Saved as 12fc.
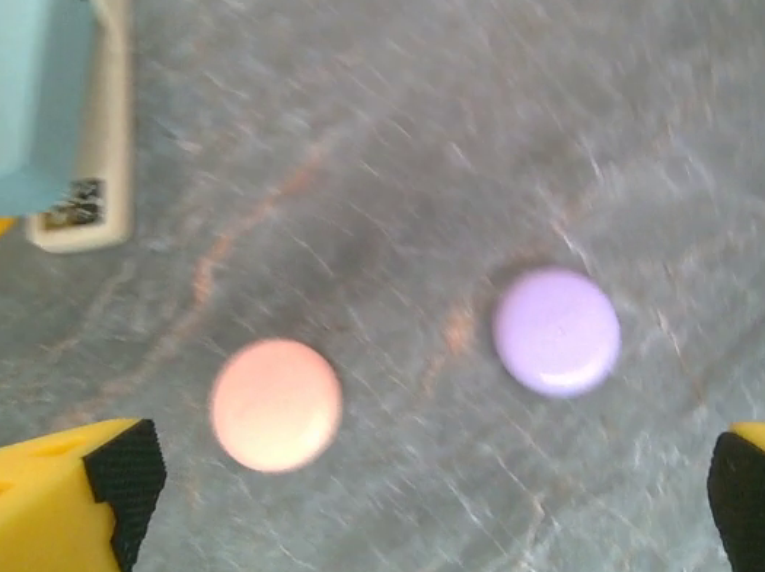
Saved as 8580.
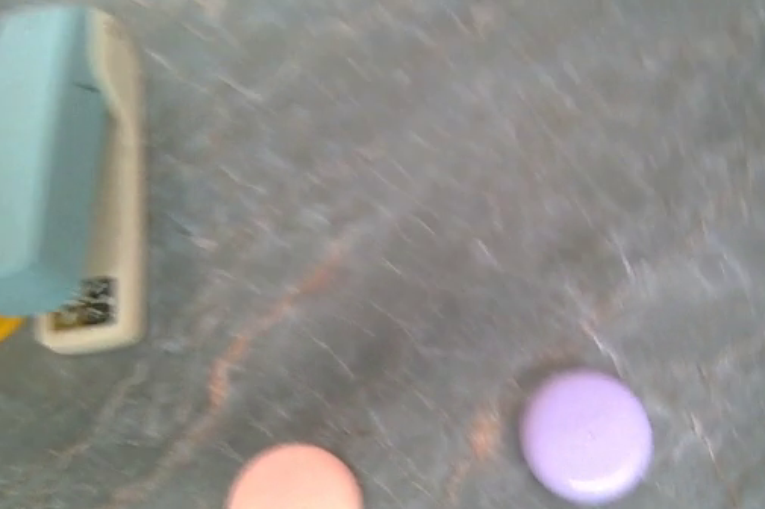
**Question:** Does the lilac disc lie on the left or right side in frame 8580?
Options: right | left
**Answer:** right

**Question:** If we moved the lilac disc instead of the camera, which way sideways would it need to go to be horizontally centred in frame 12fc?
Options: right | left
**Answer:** left

